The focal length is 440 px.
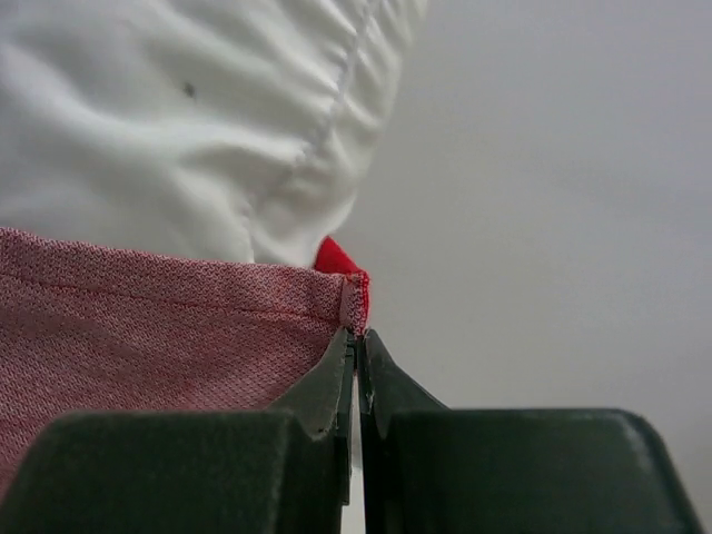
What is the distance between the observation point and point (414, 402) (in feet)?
0.28

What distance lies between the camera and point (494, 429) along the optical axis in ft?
0.11

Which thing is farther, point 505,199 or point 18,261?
point 505,199

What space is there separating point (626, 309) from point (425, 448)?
66.7cm

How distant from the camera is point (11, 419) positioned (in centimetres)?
14.4

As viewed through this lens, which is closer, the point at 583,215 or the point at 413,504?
the point at 413,504

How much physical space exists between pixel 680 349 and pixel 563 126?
33.8 centimetres

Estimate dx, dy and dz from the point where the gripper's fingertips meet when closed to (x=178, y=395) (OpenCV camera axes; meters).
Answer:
(-0.061, 0.020, 0.002)

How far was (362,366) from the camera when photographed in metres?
0.11

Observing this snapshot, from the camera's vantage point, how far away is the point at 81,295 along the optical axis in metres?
0.14

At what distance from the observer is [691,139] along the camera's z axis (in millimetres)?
521

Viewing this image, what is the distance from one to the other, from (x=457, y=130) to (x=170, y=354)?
0.55 m

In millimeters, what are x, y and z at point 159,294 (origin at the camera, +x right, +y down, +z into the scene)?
(-68, 8, 147)

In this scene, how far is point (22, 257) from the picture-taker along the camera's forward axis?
0.460 feet

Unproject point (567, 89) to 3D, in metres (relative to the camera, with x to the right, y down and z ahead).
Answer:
(0.265, -0.231, 0.556)

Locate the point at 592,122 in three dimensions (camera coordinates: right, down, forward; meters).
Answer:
(0.296, -0.188, 0.556)

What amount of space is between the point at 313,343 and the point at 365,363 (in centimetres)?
4.7

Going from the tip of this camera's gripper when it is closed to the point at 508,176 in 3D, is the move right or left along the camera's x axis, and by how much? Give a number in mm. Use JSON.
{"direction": "right", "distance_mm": 207}

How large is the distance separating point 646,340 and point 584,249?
0.15 m

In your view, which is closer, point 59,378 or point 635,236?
point 59,378

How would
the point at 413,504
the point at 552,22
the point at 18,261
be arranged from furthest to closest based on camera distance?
the point at 552,22
the point at 18,261
the point at 413,504

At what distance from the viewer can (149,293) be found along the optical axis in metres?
0.15

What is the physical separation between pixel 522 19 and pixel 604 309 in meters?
0.40

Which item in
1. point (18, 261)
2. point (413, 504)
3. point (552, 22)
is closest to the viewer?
point (413, 504)

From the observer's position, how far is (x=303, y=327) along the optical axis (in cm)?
15.2

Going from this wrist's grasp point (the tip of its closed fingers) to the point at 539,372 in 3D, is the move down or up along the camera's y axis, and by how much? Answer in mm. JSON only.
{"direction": "down", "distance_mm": 130}

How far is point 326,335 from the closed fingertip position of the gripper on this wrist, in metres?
0.01
